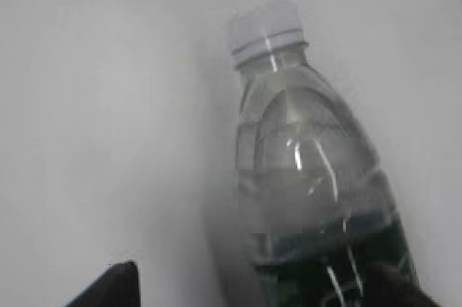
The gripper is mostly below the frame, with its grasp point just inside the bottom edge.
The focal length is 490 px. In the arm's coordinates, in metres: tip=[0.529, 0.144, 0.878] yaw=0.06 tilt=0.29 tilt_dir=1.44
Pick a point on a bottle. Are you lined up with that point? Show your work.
Bottle: at (318, 246)
Spot straight below the gripper: (231, 218)
Offset right in the picture ~ 0.030 m
Offset up in the picture ~ -0.001 m
Picture right, in the arm's axes = (cos(yaw), sin(yaw)) = (cos(0.06), sin(0.06)) = (0.998, 0.060)
Picture up, in the arm's axes = (-sin(yaw), cos(yaw)) = (-0.060, 0.998)
Move = offset right * picture right + offset up * picture up = 0.030 * (0.998, 0.060) + (-0.001) * (-0.060, 0.998) = (0.030, 0.001) m
New position = tip + move = (0.529, 0.144) + (0.030, 0.001) = (0.559, 0.145) m
Distance to move = sqrt(0.030**2 + 0.001**2) = 0.030 m
Lined up (within 0.02 m)? 0.030 >= 0.02, so no
